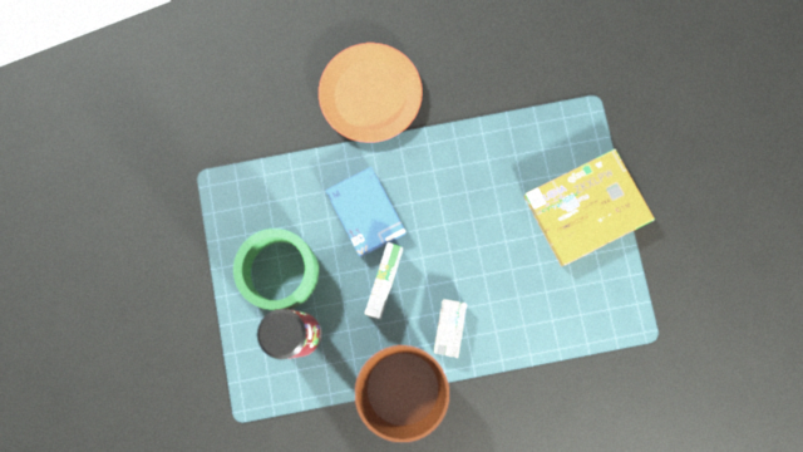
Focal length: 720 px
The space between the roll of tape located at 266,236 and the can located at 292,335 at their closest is 0.7 cm.
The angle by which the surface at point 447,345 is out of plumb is 90°.
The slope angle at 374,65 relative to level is 2°.
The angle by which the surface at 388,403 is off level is 0°.
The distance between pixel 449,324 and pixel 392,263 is 10.2 cm.
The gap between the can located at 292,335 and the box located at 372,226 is 9.4 cm.
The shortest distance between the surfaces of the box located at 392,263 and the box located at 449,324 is 6.7 cm.
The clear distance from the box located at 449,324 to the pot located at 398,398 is 0.9 cm.
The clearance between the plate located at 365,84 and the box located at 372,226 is 3.4 cm.
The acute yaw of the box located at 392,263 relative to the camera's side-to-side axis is 73°.
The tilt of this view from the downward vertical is 9°.
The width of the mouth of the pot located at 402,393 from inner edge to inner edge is 10.0 cm.
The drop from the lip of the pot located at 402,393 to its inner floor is 6.6 cm.
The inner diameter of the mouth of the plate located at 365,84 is 12.9 cm.
